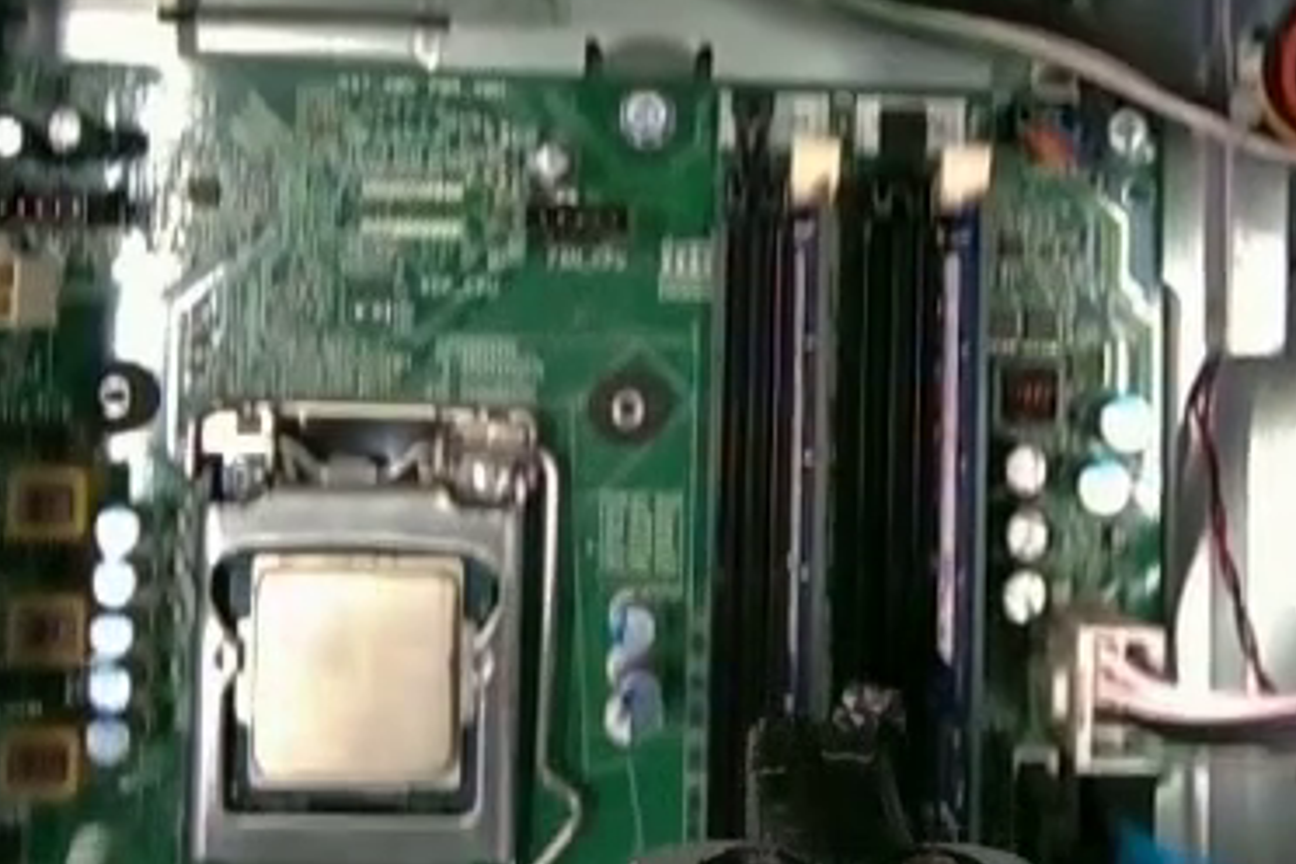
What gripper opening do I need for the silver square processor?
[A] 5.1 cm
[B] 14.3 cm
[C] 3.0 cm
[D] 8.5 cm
C
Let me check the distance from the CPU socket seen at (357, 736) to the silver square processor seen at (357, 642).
1.3 cm
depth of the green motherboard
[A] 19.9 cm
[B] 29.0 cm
A
